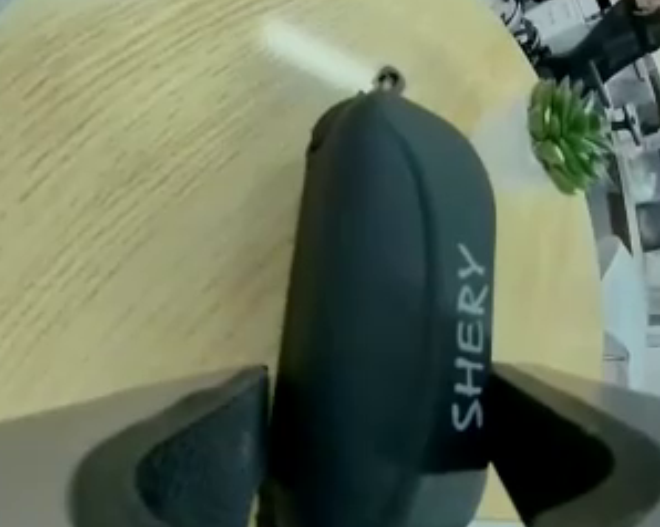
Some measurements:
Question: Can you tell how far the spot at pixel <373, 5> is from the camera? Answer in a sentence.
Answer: In this image, the depth of the spot at pixel <373, 5> is roughly 15.7 centimetres.

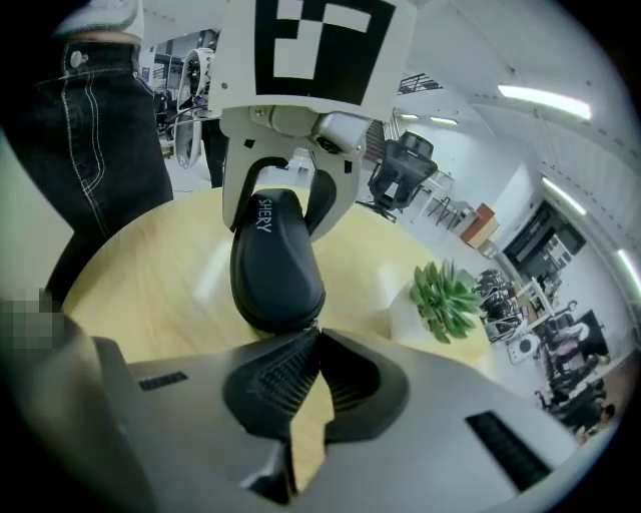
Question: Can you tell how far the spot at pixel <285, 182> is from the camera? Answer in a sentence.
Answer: In this image, the depth of the spot at pixel <285, 182> is roughly 190.9 centimetres.

